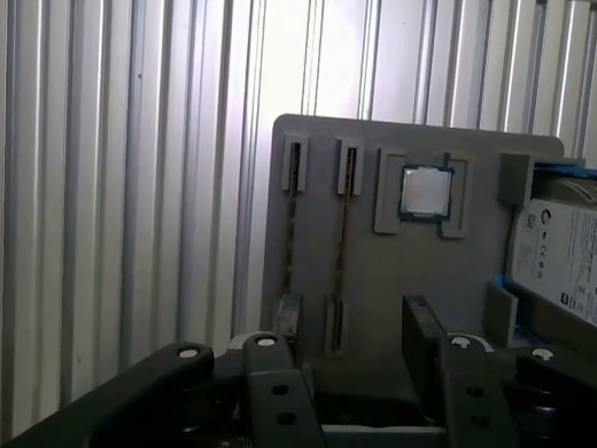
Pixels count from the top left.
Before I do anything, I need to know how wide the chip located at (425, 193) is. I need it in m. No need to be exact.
Around 0.03 m across.
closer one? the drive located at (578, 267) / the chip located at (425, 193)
The drive, I think.
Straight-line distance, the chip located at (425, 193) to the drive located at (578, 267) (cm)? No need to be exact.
My estimate is 10 cm.
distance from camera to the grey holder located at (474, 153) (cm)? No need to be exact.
Roughly 31 cm.
